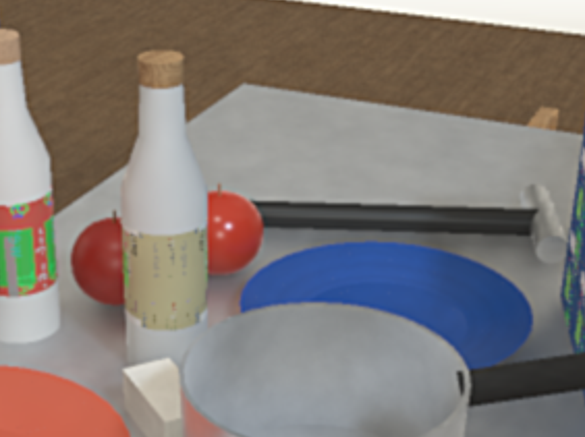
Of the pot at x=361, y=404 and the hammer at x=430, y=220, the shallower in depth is the pot.
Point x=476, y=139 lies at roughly 1.353 metres from the camera.
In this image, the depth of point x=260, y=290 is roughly 0.997 metres.
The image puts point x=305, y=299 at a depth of 1.008 metres.
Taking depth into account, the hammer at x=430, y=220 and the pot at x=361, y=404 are 0.321 metres apart.
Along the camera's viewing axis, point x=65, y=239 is 1.110 metres out.
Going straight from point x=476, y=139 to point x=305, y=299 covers 0.417 metres.
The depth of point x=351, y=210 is 1.124 metres.
